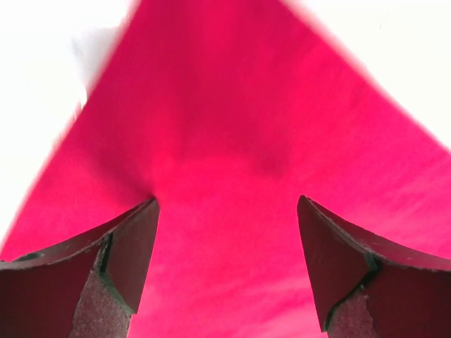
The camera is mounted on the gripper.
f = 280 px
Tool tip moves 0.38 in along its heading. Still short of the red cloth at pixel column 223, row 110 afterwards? yes
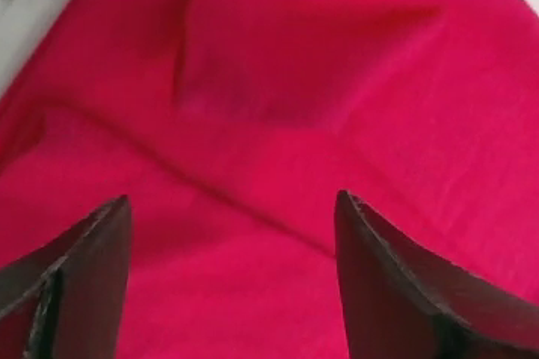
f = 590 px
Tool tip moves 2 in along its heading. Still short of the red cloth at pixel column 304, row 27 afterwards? yes
